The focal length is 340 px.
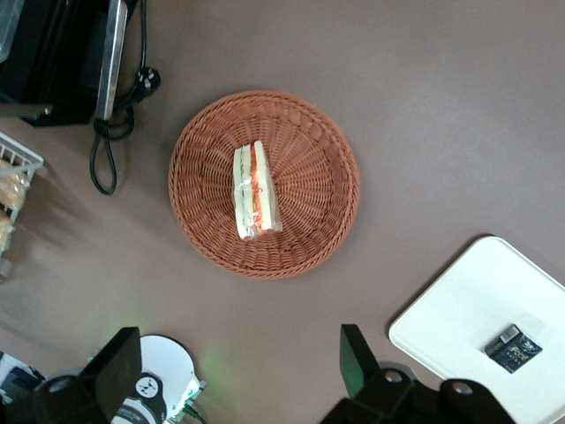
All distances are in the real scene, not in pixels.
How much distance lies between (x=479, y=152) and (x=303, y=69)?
30.1 cm

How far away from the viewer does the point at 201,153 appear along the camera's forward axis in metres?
0.548

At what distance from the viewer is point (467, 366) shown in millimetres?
642

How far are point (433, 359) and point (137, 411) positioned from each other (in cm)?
54.3

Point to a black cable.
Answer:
(107,150)

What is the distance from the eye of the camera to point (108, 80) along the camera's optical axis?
45.2 centimetres

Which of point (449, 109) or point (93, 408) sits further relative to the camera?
point (449, 109)

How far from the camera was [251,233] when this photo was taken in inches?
18.41

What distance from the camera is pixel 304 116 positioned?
1.614ft

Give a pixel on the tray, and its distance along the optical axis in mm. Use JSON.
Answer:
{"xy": [468, 301], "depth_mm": 603}

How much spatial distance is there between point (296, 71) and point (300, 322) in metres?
0.443

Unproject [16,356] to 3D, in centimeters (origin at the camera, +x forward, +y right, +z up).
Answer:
(74.0, -58.2, -30.3)

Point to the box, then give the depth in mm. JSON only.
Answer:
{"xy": [512, 347], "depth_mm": 592}

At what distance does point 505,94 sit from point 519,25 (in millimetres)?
90

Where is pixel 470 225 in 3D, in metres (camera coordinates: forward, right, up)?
(0.564, 0.308, -0.015)

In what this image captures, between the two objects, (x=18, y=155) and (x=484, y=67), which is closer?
(x=484, y=67)

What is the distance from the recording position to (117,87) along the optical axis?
546 millimetres

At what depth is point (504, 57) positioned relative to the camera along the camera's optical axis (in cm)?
48.7

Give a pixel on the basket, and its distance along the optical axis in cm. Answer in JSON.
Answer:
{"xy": [309, 169], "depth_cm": 54.1}

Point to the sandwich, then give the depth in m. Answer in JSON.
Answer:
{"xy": [254, 187], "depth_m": 0.488}

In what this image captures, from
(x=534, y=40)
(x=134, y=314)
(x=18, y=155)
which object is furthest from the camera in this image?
(x=134, y=314)

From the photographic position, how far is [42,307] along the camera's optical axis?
0.696 m
